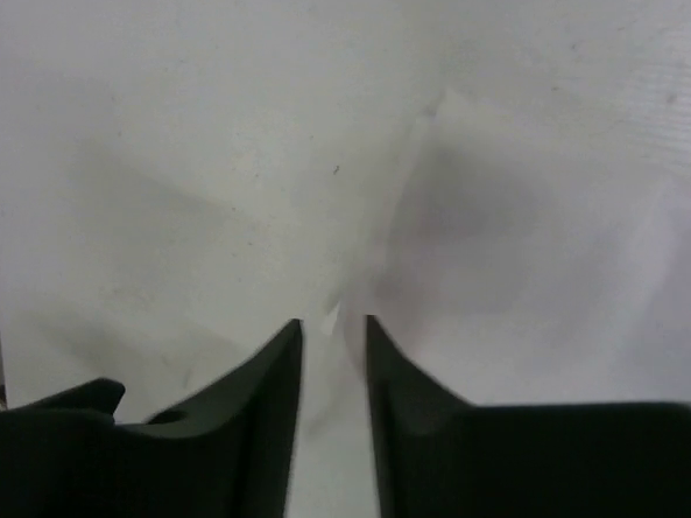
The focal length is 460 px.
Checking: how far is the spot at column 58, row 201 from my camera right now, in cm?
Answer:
38.7 centimeters, roughly.
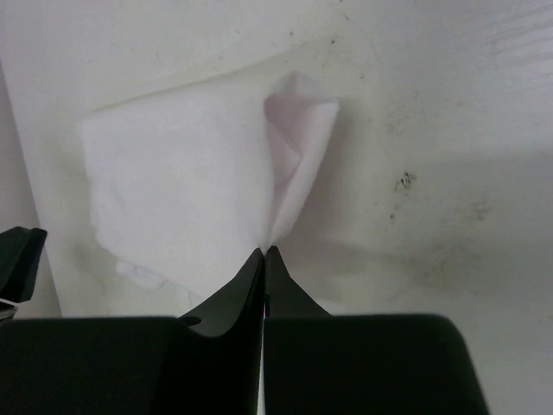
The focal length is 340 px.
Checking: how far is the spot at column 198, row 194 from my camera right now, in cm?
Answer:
23.0 centimeters, roughly.
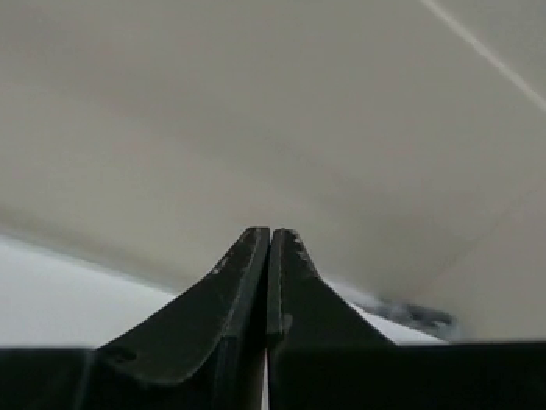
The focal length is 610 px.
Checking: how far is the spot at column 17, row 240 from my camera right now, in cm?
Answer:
76.8 centimeters, roughly.
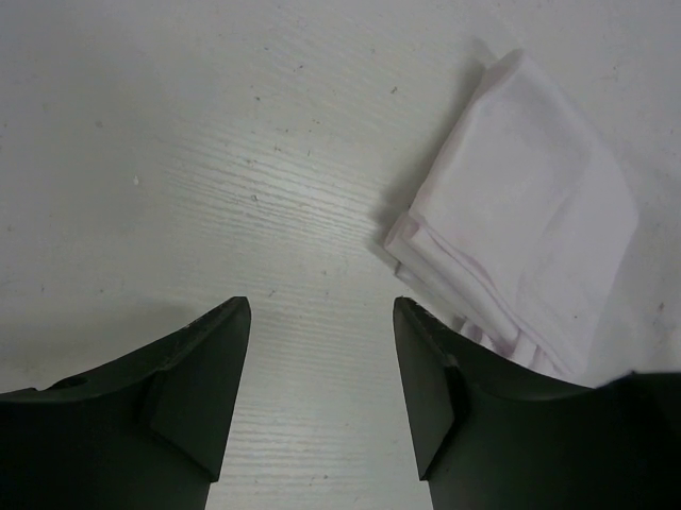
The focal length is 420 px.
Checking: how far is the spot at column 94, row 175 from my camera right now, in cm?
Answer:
16.1 centimeters, roughly.
